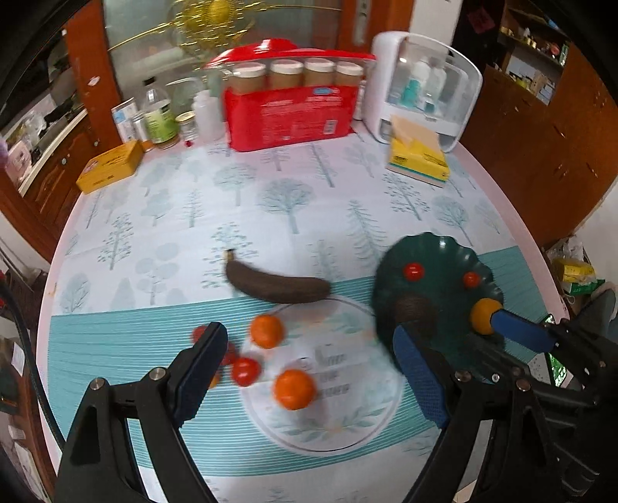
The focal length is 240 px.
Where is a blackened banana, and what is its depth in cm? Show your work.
Location: (262, 285)
Endpoints: (225, 267), (321, 299)
Span in the image = sqrt((321 - 225)^2 + (299 - 267)^2) = 101 px
Actual span ≈ 12.6 cm
Distance from the camera = focal length * actual span / span in the image = 240 * 12.6 / 101 = 29.9 cm
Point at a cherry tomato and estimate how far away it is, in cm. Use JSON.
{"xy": [245, 369], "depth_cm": 22.7}
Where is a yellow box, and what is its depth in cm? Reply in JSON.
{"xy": [119, 163], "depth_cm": 37.7}
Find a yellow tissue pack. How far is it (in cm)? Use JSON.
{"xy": [417, 156], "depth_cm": 40.2}
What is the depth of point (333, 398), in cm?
23.9
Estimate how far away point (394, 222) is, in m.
0.375
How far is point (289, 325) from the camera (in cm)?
28.0
